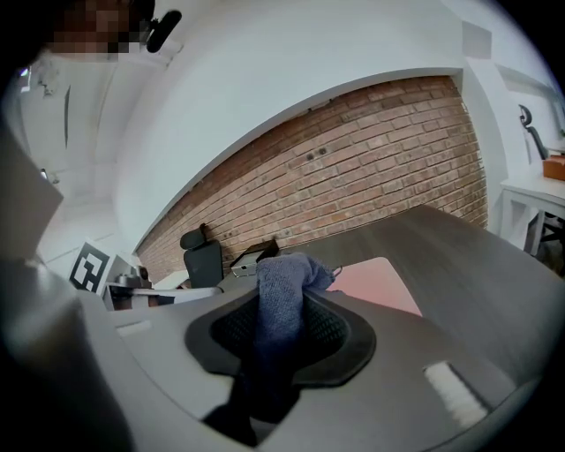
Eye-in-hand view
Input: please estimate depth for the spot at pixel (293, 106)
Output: 0.490 m
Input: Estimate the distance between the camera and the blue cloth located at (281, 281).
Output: 0.090 m
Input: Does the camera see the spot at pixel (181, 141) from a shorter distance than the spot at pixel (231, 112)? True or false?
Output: False
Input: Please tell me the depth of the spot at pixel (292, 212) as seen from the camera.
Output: 0.768 m
